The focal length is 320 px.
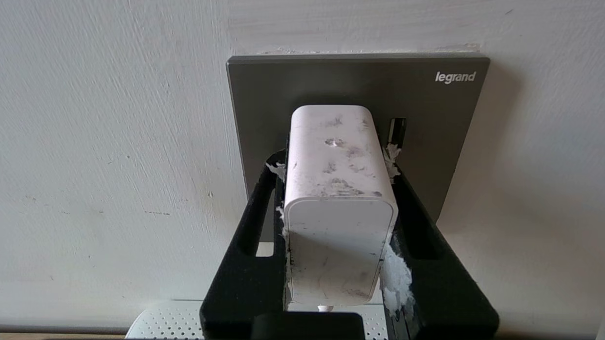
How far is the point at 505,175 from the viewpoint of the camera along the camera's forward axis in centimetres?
13.4

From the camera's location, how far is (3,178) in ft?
0.488

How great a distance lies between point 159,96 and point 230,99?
26 millimetres

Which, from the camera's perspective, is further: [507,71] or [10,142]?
[10,142]

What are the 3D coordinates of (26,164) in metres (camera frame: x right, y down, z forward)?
(-0.125, -0.003, 0.142)

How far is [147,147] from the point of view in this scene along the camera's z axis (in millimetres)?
131

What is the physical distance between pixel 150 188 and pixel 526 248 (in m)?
0.191

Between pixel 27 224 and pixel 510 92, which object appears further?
pixel 27 224

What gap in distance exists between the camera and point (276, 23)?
3.86 inches

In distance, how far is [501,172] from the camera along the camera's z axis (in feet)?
0.438

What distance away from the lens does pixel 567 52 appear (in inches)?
4.06

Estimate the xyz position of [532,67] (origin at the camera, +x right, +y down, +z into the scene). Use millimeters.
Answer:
(77, -34, 106)

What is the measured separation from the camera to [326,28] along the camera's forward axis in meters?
0.100

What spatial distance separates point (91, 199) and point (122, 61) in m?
0.083

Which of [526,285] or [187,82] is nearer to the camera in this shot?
[187,82]

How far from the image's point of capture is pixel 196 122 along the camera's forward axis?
122 mm

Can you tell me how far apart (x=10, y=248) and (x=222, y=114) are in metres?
0.175
